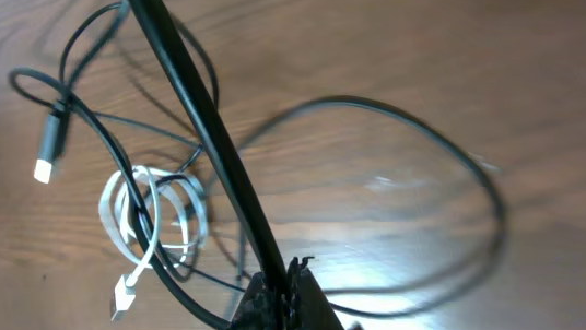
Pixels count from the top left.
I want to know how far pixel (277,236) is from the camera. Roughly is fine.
Around 30 cm.
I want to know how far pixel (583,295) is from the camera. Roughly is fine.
Around 23 cm.
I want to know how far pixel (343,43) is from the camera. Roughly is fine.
Around 27 cm.
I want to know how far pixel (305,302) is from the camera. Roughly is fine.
Around 7 cm.
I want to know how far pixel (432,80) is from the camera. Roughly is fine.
Around 25 cm.
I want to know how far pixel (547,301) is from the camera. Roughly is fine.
Around 24 cm.
